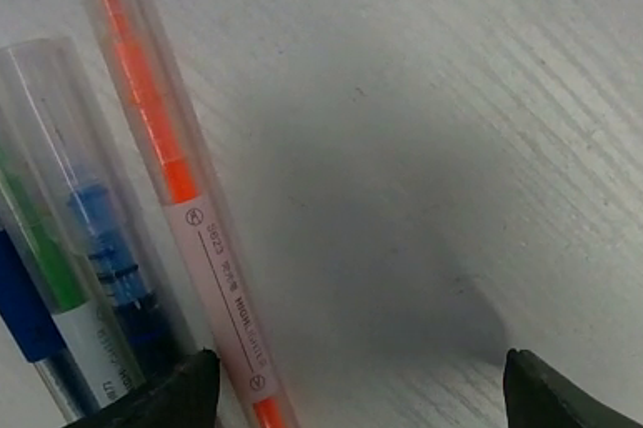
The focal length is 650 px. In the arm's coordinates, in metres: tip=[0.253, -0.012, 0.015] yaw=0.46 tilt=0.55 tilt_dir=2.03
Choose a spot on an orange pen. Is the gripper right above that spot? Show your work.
Orange pen: at (130, 32)
Where the gripper would land: (370, 356)
Gap right in the image: about -0.048 m
Gap up in the image: about 0.073 m
Image right, in the arm's axes = (cos(yaw), sin(yaw)) = (cos(0.46), sin(0.46)) = (0.896, 0.444)
Image up, in the arm's axes = (-sin(yaw), cos(yaw)) = (-0.444, 0.896)
Move = gap right * image right + gap up * image up = -0.048 * (0.896, 0.444) + 0.073 * (-0.444, 0.896) = (-0.075, 0.044) m
Target = tip + move = (0.253, -0.012) + (-0.075, 0.044) = (0.178, 0.032) m
Distance to move = sqrt((-0.075)^2 + 0.044^2) = 0.087 m
Lined up (within 0.02 m)? 0.087 >= 0.02, so no
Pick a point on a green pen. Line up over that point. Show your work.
Green pen: at (97, 347)
Where the gripper would land: (370, 356)
Gap right in the image: about -0.061 m
Gap up in the image: about 0.006 m
Image right, in the arm's axes = (cos(yaw), sin(yaw)) = (cos(0.46), sin(0.46)) = (0.896, 0.444)
Image up, in the arm's axes = (-sin(yaw), cos(yaw)) = (-0.444, 0.896)
Move = gap right * image right + gap up * image up = -0.061 * (0.896, 0.444) + 0.006 * (-0.444, 0.896) = (-0.057, -0.022) m
Target = tip + move = (0.253, -0.012) + (-0.057, -0.022) = (0.196, -0.034) m
Distance to move = sqrt((-0.057)^2 + (-0.022)^2) = 0.061 m
Already lined up (within 0.02 m)? 0.061 >= 0.02, so no
